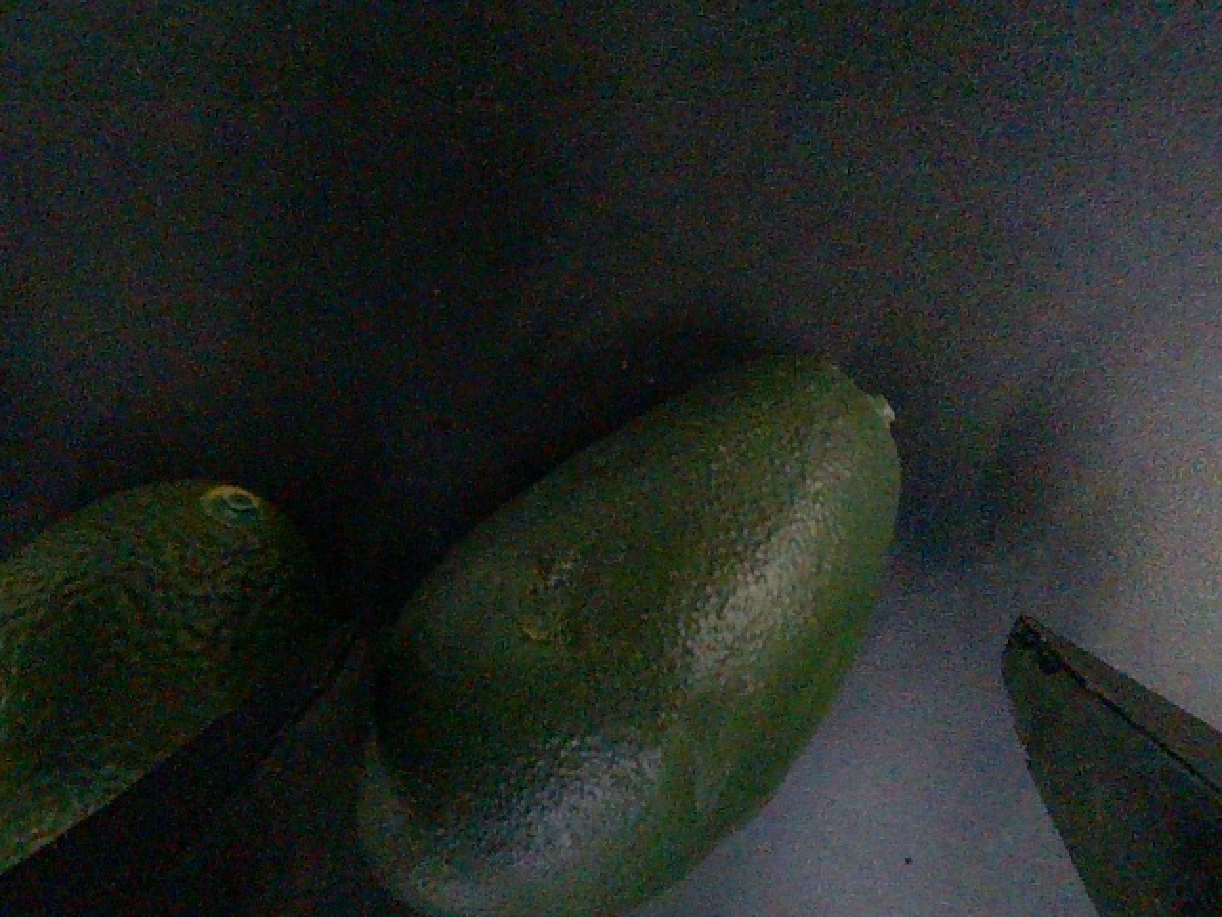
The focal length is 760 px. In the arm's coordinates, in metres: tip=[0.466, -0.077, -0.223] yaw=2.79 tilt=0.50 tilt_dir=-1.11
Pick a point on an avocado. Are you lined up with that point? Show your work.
Avocado: pixel (632, 669)
Spot straight below the gripper: (671, 638)
Gap right in the image: about 0.000 m
Gap up in the image: about 0.002 m
Image right, in the arm's axes = (cos(yaw), sin(yaw)) = (cos(2.79), sin(2.79)) = (-0.939, 0.344)
Image up, in the arm's axes = (-sin(yaw), cos(yaw)) = (-0.344, -0.939)
Move = gap right * image right + gap up * image up = 0.000 * (-0.939, 0.344) + 0.002 * (-0.344, -0.939) = (-0.001, -0.002) m
New position = tip + move = (0.466, -0.077) + (-0.001, -0.002) = (0.465, -0.079) m
Length of the move = sqrt((-0.001)^2 + (-0.002)^2) = 0.002 m
Lined up (within 0.02 m)? 0.002 < 0.02, so yes
